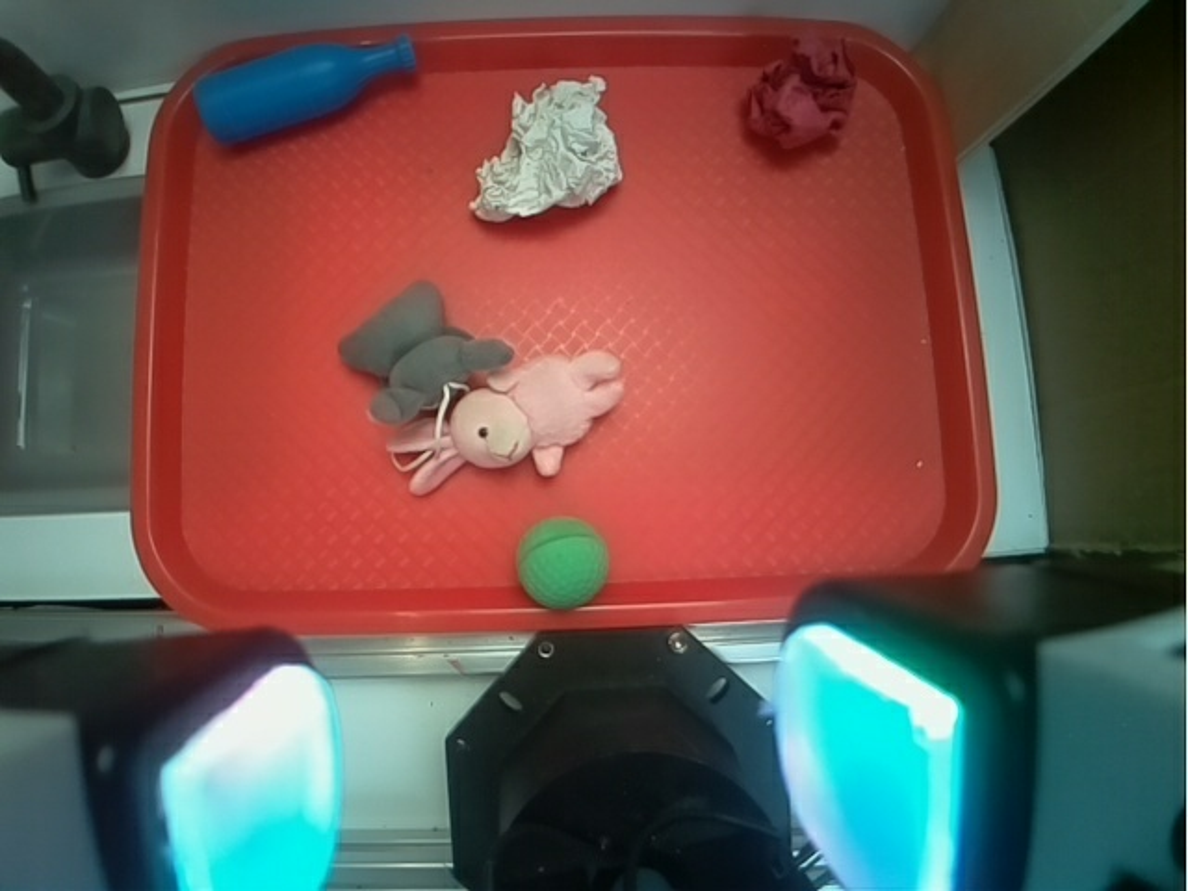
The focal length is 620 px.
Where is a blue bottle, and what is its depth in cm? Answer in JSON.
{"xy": [301, 86], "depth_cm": 29.3}
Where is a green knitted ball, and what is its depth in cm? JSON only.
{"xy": [563, 563], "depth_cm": 27.0}
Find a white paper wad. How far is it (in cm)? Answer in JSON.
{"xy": [544, 151], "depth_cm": 30.0}
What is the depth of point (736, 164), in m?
0.32
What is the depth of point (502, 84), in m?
0.32
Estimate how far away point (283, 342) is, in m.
0.30
